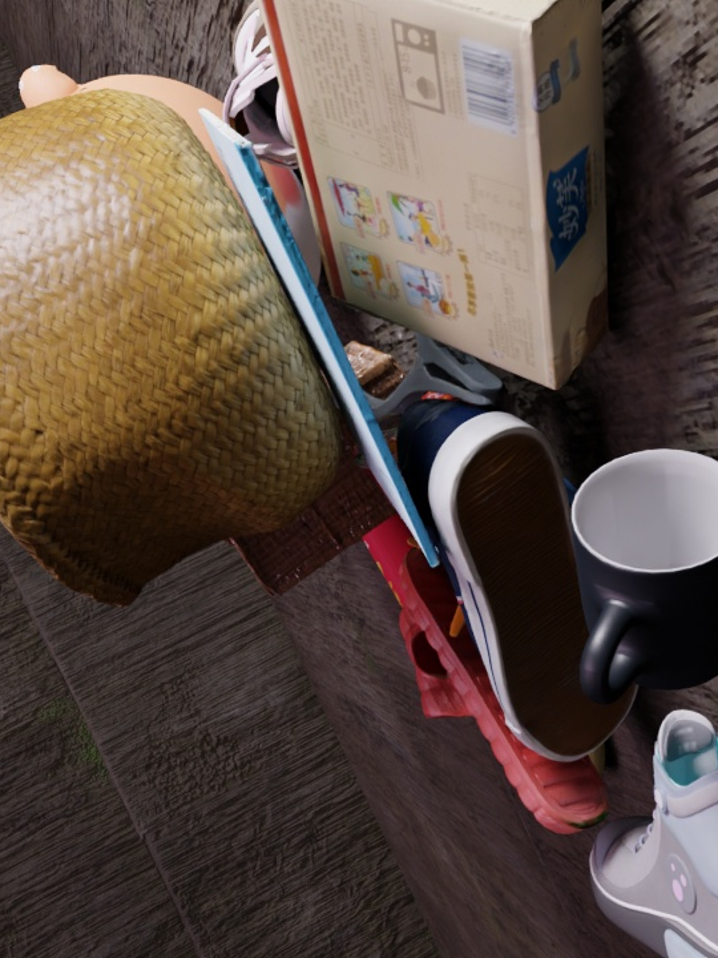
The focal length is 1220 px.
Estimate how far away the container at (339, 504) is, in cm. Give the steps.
Opposite edges: (399, 367), (269, 593)
True size parallel to the image plane ~ 21.4 cm
Apparent size = sqrt((399 - 269)**2 + (593 - 367)**2) = 261 px
Distance = focal length * true size / apparent size = 1220 * 21.4 / 261 = 100.0 cm
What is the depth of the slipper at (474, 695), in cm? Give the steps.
Opposite edges: (400, 570), (601, 819)
True size parallel to the image plane ~ 23.2 cm
Apparent size = sqrt((601 - 400)**2 + (819 - 570)**2) = 320 px
Distance = focal length * true size / apparent size = 1220 * 23.2 / 320 = 88.5 cm
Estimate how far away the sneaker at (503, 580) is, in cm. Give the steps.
Opposite edges: (448, 399), (594, 751)
True size parallel to the image plane ~ 24.5 cm
Apparent size = sqrt((594 - 448)**2 + (751 - 399)**2) = 381 px
Distance = focal length * true size / apparent size = 1220 * 24.5 / 381 = 78.5 cm
